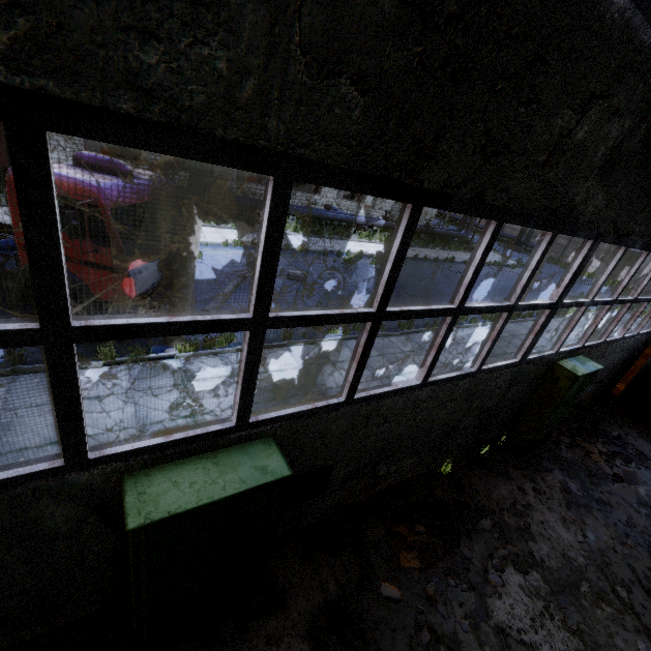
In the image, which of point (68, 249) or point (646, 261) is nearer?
point (68, 249)

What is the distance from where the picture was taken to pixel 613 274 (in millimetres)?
37570

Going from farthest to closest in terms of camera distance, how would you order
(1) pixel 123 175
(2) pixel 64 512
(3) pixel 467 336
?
1. (3) pixel 467 336
2. (1) pixel 123 175
3. (2) pixel 64 512

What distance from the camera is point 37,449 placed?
5.36m

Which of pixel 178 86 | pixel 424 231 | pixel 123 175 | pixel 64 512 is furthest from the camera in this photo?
pixel 424 231

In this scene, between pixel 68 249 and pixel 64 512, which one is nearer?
pixel 64 512

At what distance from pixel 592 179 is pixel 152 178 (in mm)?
8380

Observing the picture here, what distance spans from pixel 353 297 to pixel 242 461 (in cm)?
1186

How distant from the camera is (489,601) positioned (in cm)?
493

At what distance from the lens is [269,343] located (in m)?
9.75

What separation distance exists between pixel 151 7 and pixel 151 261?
6502mm

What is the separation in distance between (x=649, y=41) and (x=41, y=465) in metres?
6.54

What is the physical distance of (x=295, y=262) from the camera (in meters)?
16.8

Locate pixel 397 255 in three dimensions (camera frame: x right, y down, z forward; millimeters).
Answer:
(676, -657, 3088)

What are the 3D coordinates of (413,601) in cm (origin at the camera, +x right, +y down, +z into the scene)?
(124, 389, 468)

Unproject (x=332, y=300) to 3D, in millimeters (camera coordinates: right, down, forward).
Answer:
(303, -1033, 13671)

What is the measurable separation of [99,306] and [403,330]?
970 centimetres

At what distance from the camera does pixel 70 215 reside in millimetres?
5765

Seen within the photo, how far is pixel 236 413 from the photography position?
310cm

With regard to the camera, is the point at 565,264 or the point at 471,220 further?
the point at 565,264

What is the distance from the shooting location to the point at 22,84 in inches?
54.6

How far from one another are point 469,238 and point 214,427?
41.6 metres

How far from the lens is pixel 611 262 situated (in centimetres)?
601
